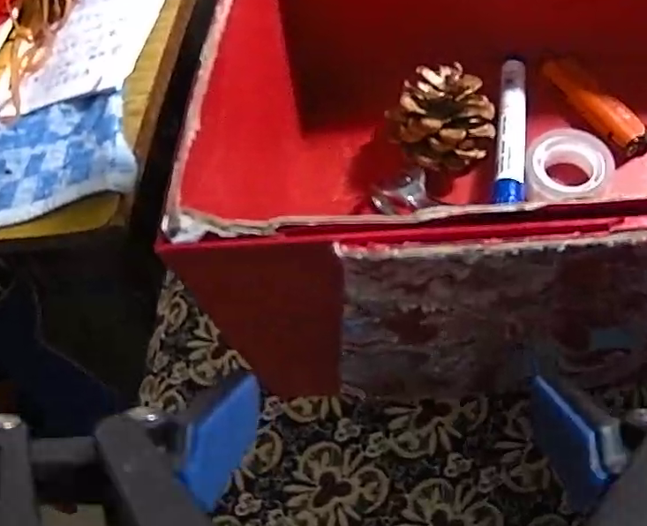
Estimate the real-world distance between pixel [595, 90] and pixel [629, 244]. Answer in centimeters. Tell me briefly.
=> Between pixel [595, 90] and pixel [629, 244], the distance is 20.2 cm.
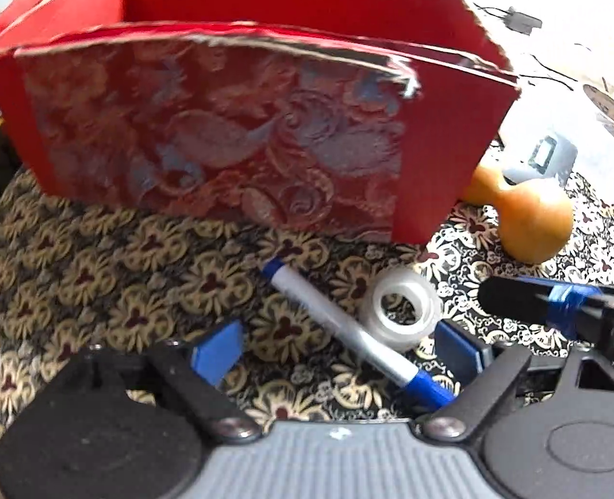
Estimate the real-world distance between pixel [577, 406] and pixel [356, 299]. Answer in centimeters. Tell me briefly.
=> Between pixel [577, 406] and pixel [356, 299], the distance is 15.7 cm.
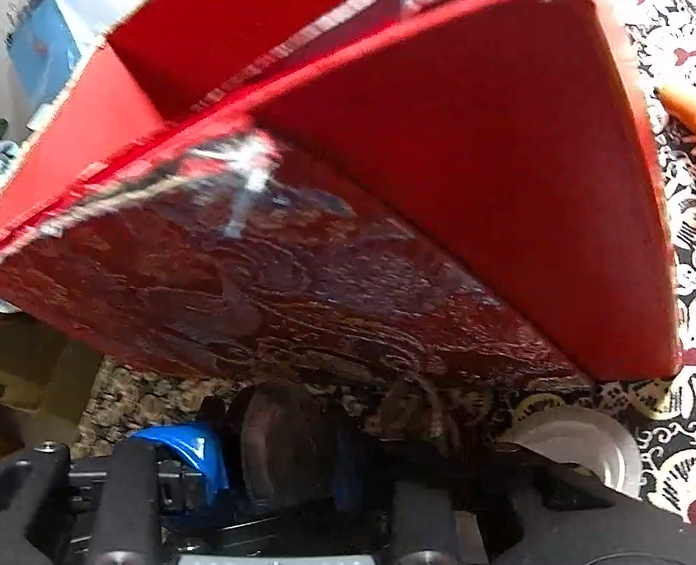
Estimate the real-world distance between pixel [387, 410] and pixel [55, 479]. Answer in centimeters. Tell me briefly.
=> Between pixel [387, 410] and pixel [55, 479], the distance is 13.6 cm.
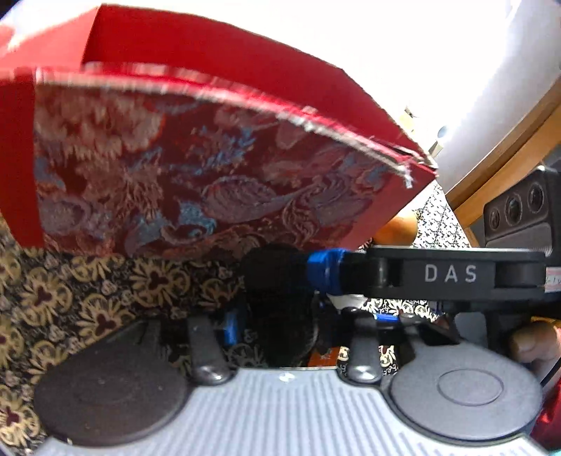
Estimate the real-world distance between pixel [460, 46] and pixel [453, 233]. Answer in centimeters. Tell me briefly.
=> Between pixel [460, 46] and pixel [453, 233], the distance is 74.0 cm.
